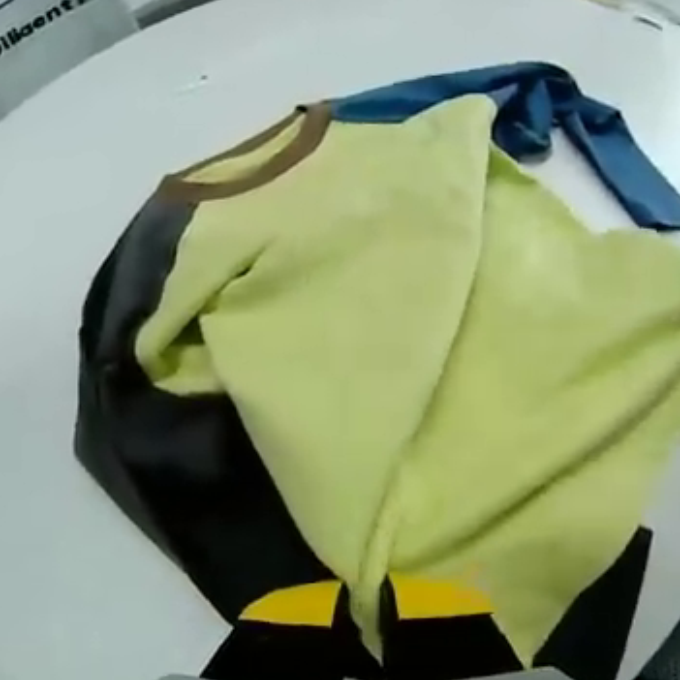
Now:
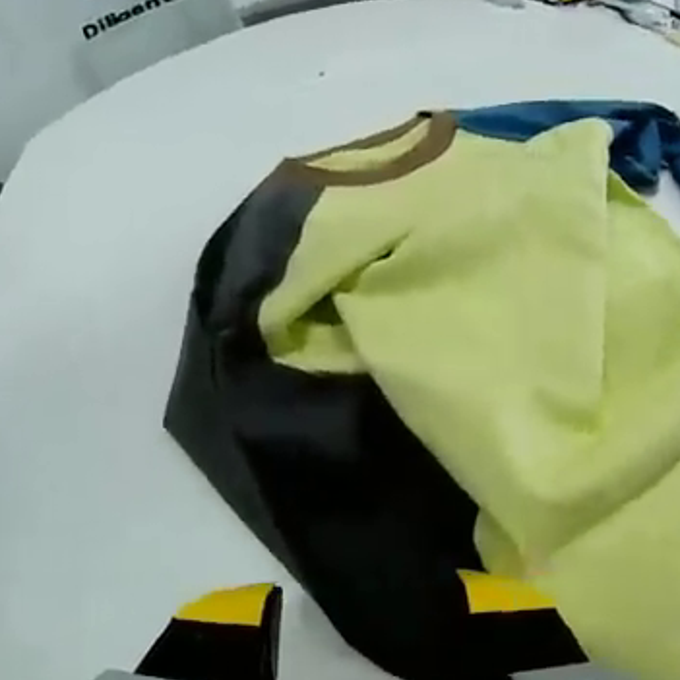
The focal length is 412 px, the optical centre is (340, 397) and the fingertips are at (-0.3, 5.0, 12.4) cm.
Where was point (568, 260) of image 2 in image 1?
[432, 255]
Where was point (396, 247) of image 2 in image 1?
[253, 262]
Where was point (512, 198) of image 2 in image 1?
[377, 194]
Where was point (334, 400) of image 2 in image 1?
[203, 420]
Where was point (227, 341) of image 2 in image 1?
[110, 377]
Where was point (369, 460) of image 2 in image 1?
[236, 477]
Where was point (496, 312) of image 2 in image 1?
[350, 322]
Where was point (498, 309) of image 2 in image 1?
[352, 318]
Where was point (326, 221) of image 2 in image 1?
[200, 240]
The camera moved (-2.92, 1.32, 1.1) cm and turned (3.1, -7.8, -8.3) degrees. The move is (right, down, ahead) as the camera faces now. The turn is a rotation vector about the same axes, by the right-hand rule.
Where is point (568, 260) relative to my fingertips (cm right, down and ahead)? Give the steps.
Same point in image 1: (432, 255)
Lens distortion: too large to triangulate
Depth: about 16.3 cm
Right of the camera: about 10.6 cm
Down from the camera: about -6.4 cm
From the fingertips = (right, down, depth) - fingertips = (10.6, -6.4, 16.3) - (-0.3, 5.0, 12.4) = (10.9, -11.4, 3.9) cm
Between the fingers? no
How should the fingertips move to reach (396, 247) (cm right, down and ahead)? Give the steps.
Same point in image 1: (253, 262)
Lens distortion: too large to triangulate
Depth: about 18.4 cm
Right of the camera: about 2.6 cm
Down from the camera: about -7.1 cm
From the fingertips = (right, down, depth) - fingertips = (2.6, -7.1, 18.4) - (-0.3, 5.0, 12.4) = (2.9, -12.1, 6.0) cm
Between the fingers? no
